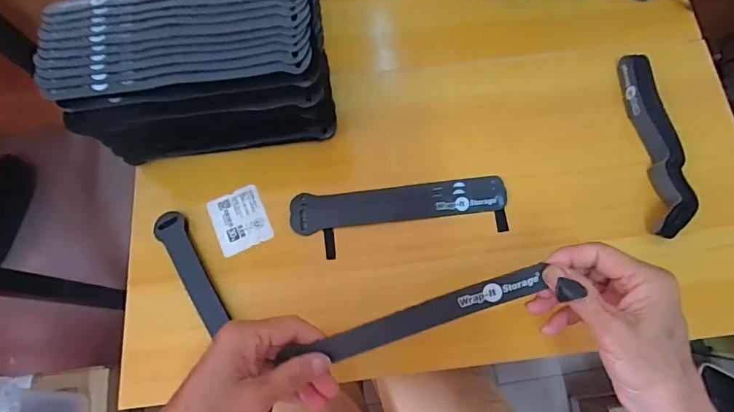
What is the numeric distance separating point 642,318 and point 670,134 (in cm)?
22.9

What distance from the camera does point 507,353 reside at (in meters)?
0.377

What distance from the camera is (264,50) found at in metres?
0.338

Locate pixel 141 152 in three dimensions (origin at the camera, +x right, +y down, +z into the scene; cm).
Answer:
(-20.4, -4.9, 41.1)

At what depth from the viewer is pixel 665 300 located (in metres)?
0.249

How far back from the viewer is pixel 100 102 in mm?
353

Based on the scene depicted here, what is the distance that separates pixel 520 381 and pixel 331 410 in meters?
0.592

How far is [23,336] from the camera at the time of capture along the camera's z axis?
1131 mm

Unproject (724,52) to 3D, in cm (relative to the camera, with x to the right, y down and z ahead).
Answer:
(84.4, -36.2, 96.4)

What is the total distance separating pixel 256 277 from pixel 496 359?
0.749 ft

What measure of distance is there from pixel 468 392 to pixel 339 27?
1.422 ft

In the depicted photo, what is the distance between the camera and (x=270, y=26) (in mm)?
337

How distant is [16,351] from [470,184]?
124.6 cm

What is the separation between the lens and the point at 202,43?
345mm

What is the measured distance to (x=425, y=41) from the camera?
531 mm

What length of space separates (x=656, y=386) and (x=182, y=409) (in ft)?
0.874

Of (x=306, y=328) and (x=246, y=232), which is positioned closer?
(x=306, y=328)

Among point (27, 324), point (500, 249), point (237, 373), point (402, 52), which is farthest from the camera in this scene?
point (27, 324)

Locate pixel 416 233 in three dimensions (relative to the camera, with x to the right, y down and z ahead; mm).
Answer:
(47, 26, 399)

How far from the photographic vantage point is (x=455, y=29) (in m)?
0.522

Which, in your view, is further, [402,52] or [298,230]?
[402,52]

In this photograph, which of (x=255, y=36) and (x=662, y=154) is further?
(x=662, y=154)

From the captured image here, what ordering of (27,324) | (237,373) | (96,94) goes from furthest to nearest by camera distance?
1. (27,324)
2. (96,94)
3. (237,373)
